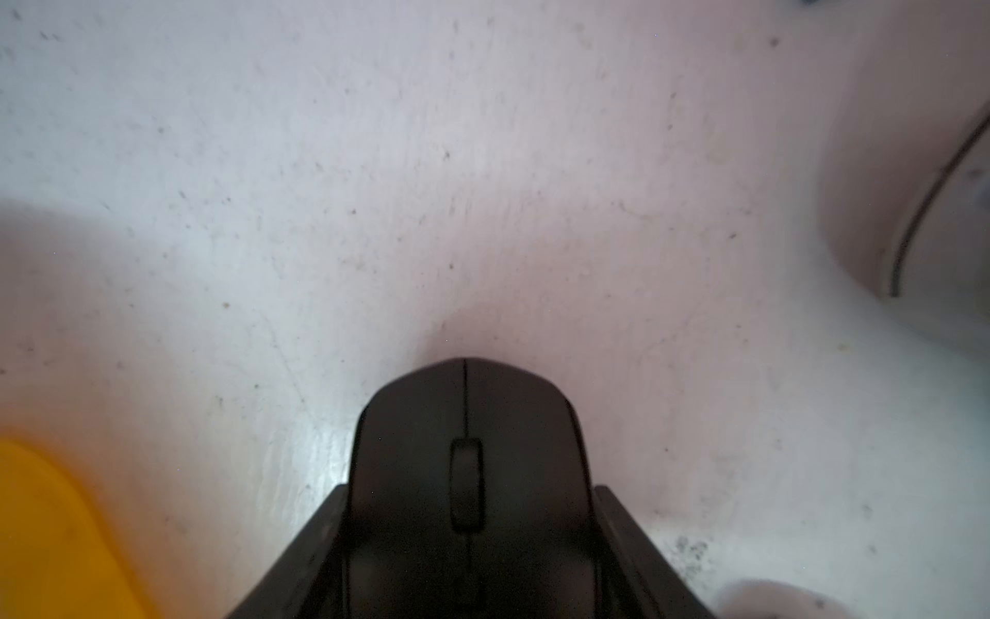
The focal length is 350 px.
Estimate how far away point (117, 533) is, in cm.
10.9
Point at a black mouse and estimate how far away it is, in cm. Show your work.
Location: (469, 519)
Edges: (349, 489), (590, 487)
Size in pixels = √((590 - 349)² + (489 - 487)²) = 241 px
Actual size ≈ 5.5 cm
Distance from the camera = focal length · actual size / size in pixels = 350 · 5.5 / 241 = 8.0 cm
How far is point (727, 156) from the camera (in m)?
0.097
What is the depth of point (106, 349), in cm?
10.3
